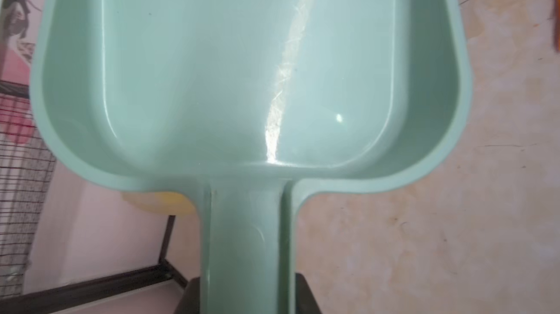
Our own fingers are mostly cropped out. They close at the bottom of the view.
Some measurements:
how far away is the teal dustpan seen at x=250, y=72 from the camera in this shot
=> That's 129 millimetres.
What left-right shift would put the TCP in line with the teal dustpan seen at x=250, y=72?
=> About 6 millimetres to the right.
Homework: given the wrist camera view, must the robot's hand move up or down to point directly at the teal dustpan seen at x=250, y=72?
=> Go up to aim at the teal dustpan seen at x=250, y=72.
